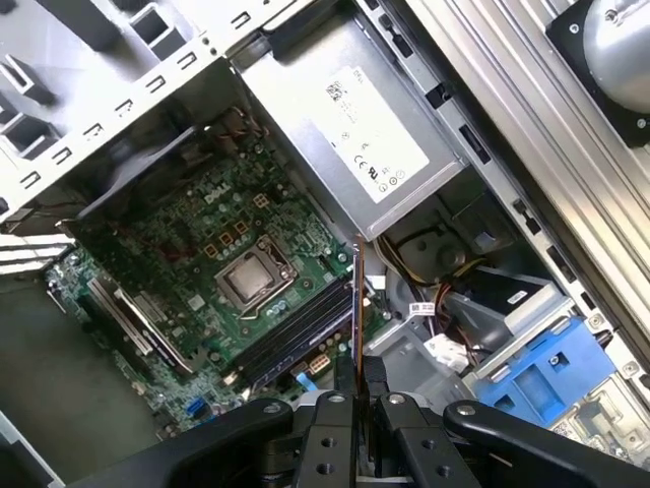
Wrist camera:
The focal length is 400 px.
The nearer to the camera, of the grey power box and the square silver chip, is the grey power box.
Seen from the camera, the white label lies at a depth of 10 inches.
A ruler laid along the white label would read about 3 inches.
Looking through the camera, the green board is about 15 inches away.
